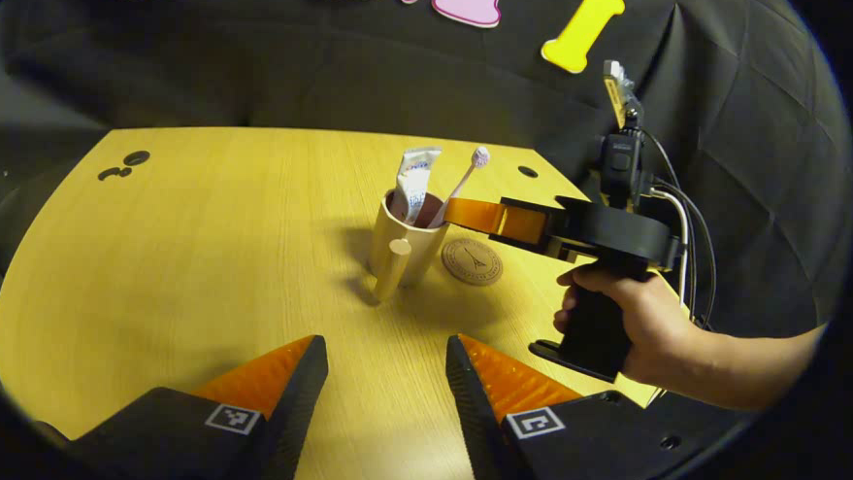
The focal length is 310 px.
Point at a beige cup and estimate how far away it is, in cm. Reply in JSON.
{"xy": [404, 243], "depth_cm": 28.7}
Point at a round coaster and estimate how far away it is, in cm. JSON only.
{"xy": [473, 260], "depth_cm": 41.6}
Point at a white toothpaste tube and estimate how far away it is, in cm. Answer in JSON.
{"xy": [420, 155], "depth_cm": 30.9}
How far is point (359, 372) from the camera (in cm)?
25.7
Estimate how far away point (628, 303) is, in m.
0.15
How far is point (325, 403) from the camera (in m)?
0.22
